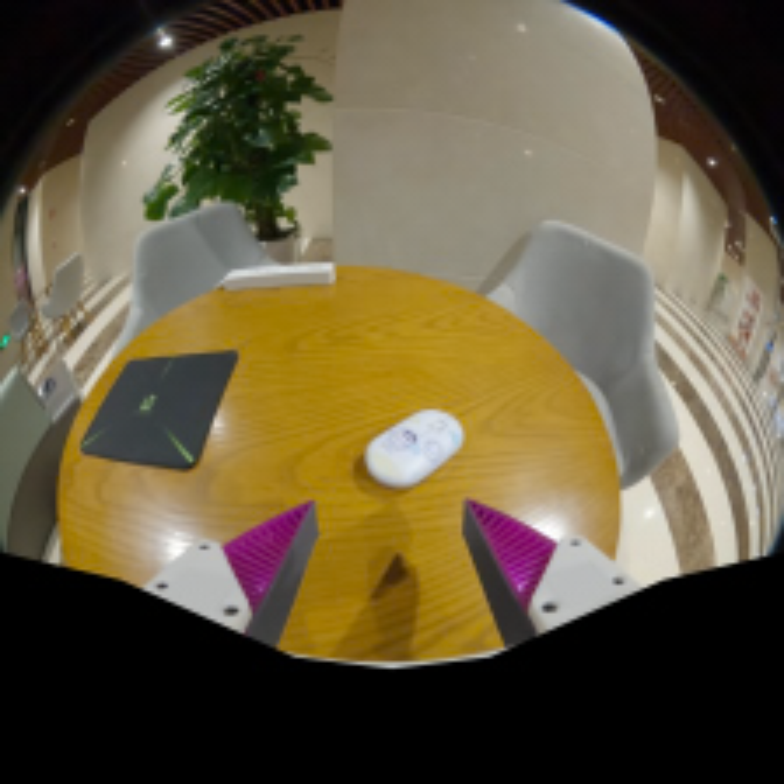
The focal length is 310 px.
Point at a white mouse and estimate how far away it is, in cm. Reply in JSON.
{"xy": [407, 453], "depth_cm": 27.1}
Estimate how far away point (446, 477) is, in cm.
28.1
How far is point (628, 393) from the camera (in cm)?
74.9
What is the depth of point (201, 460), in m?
0.273
